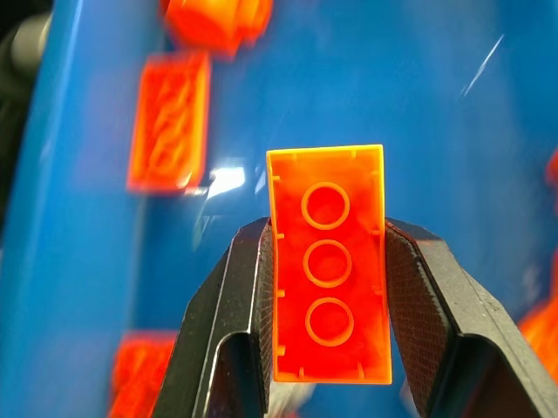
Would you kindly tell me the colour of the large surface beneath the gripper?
The surface is blue.

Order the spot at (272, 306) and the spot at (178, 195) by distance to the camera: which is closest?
The spot at (272, 306).

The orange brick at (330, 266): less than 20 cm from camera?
Yes.

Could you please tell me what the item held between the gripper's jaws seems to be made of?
It seems to be made of plastic.

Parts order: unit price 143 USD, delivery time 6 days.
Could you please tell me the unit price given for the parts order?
The unit price is 143 USD.

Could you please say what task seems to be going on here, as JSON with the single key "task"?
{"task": "picking up a toy brick with a gripper"}

